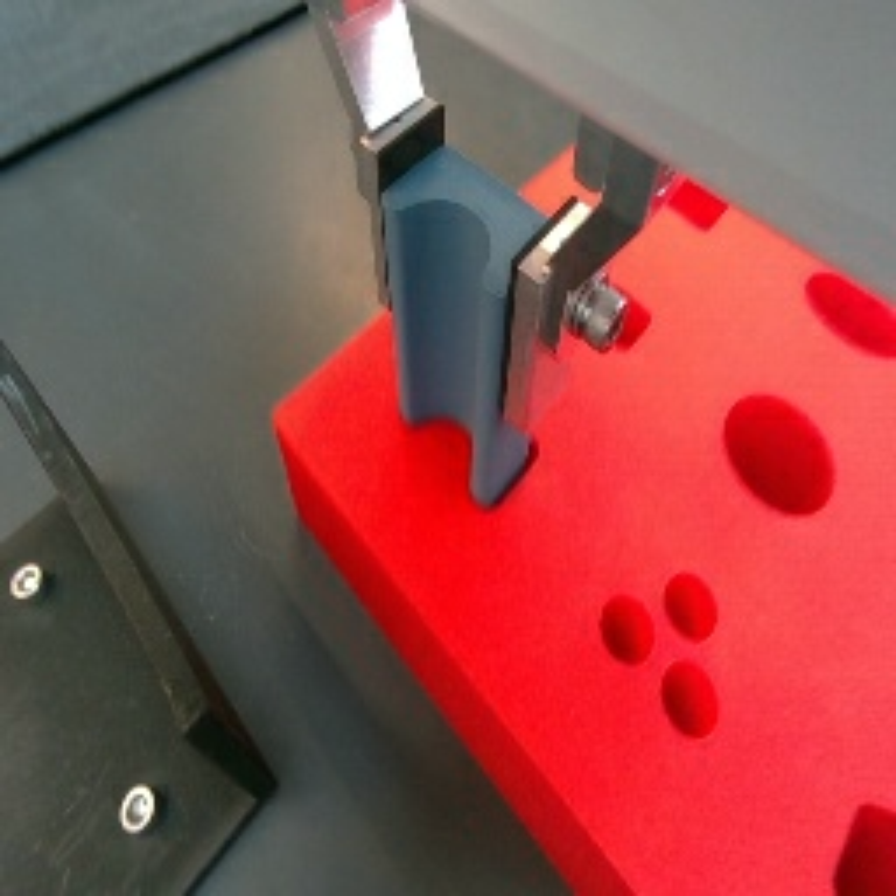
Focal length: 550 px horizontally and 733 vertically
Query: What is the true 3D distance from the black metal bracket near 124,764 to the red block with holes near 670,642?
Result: 0.164 m
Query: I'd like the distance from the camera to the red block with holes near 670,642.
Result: 0.146 m
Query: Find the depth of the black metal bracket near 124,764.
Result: 0.166 m
